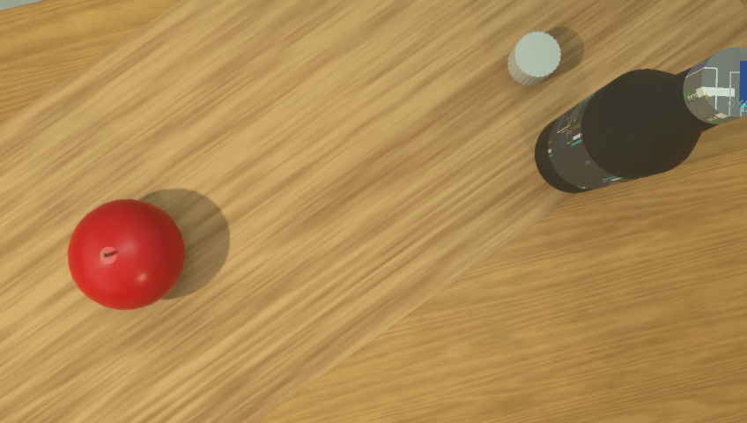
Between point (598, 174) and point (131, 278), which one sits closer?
point (598, 174)

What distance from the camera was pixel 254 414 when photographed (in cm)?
50.8

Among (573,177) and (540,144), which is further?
(540,144)

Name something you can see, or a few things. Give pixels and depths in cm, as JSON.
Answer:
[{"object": "bottle", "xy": [641, 123], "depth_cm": 34.7}]

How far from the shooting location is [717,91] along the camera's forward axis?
0.943ft

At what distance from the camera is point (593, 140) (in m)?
0.387

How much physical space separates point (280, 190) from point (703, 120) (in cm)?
30.6

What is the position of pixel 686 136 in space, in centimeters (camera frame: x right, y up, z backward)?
(15.4, 3.7, -33.4)

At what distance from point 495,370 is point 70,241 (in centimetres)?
31.7

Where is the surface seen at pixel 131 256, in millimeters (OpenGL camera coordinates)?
(-158, -29, -444)

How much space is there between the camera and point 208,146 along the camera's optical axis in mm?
518

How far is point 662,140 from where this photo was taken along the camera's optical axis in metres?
0.345

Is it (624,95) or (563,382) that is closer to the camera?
(624,95)

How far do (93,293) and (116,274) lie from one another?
0.024m

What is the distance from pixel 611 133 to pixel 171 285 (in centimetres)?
30.4

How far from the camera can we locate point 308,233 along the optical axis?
515 mm

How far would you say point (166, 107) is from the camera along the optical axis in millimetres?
519

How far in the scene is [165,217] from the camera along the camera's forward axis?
0.471 m
